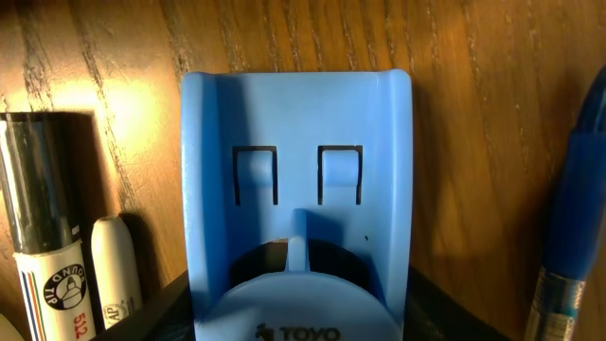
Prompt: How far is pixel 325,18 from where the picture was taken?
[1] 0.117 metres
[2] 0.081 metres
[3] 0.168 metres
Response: 2

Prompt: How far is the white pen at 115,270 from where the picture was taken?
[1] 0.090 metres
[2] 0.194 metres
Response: 1

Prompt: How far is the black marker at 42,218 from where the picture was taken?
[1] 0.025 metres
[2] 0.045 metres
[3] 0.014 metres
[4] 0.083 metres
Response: 4

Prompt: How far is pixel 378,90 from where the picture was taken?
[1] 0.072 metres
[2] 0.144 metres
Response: 1

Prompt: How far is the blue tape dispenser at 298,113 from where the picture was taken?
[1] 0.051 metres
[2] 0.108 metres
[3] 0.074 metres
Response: 3

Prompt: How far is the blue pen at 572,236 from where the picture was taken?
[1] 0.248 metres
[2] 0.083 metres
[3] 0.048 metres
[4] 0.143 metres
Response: 2

